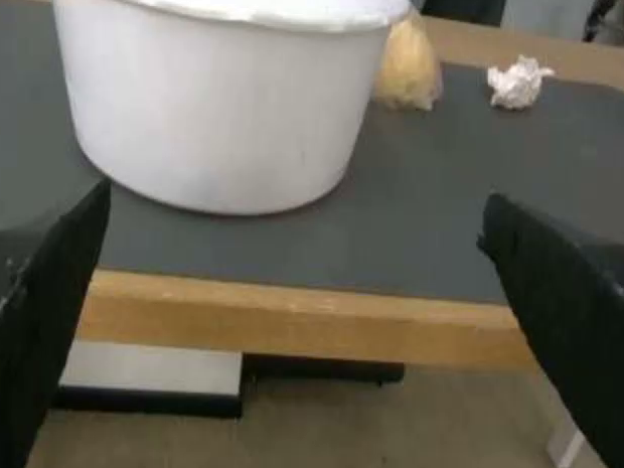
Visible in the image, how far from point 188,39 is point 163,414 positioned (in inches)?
40.95

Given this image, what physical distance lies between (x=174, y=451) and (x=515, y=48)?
35.23 inches

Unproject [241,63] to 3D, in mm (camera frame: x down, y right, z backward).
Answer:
(-59, -33, -222)

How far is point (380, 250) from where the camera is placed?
28.1cm

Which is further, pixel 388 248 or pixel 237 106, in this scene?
pixel 388 248

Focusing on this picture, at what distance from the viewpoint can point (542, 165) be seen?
418mm

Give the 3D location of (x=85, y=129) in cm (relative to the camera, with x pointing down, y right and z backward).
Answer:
(-4.5, -13.0, -26.6)

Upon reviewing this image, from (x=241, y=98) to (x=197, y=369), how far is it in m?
0.96

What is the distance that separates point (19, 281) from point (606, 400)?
105 millimetres

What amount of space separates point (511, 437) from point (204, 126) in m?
1.34

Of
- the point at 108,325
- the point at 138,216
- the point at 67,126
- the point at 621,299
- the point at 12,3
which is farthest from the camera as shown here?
the point at 12,3

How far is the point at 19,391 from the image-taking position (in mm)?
82

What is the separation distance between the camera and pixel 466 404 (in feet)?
4.61

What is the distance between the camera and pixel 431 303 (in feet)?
0.84

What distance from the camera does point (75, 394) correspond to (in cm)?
107.2

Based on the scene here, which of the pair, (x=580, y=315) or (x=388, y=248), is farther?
(x=388, y=248)

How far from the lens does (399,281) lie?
263 millimetres

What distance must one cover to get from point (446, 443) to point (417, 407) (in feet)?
0.33

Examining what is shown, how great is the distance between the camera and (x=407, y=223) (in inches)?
12.10

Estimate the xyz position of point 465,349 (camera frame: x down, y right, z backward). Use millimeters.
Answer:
(44, 77, -260)

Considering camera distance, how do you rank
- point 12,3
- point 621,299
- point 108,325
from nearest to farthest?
point 621,299 < point 108,325 < point 12,3

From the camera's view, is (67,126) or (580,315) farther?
(67,126)

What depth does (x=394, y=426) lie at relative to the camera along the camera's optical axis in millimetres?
1286
